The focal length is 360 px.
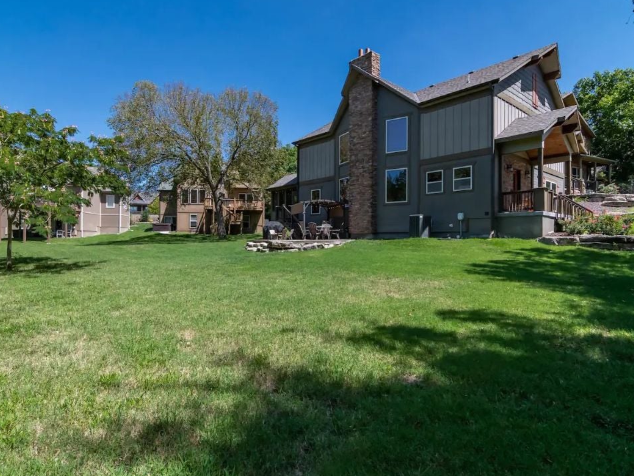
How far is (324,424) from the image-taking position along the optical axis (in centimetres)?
222

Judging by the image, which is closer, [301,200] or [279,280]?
[279,280]

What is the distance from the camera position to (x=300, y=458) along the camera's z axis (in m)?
1.91

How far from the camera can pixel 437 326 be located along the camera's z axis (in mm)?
4285

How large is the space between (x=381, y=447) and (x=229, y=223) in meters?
37.4

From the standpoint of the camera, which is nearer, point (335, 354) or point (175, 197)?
point (335, 354)

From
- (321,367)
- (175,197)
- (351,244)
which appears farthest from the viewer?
(175,197)

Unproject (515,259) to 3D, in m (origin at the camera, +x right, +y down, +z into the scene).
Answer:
(5.42, 0.59, 10.19)

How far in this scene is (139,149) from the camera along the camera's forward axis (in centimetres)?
2390

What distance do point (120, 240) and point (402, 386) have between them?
3117 centimetres

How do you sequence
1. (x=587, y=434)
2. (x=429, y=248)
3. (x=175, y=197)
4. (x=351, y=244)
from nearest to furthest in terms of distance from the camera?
1. (x=587, y=434)
2. (x=429, y=248)
3. (x=351, y=244)
4. (x=175, y=197)

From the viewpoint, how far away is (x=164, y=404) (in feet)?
7.74

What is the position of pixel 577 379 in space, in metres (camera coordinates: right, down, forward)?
(2.03, 1.11, 2.94)

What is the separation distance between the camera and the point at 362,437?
2.07m

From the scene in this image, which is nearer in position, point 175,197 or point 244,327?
point 244,327

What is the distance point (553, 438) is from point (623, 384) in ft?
4.11

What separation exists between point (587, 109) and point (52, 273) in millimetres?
40154

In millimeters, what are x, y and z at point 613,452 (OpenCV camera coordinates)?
(1588, 1151, 2023)

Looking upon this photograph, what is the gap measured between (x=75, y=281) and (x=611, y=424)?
29.4 feet

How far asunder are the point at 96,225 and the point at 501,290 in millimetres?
42004

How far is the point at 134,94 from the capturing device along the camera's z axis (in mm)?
24219

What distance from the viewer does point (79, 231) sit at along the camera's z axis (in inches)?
1369

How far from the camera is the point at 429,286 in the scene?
678cm
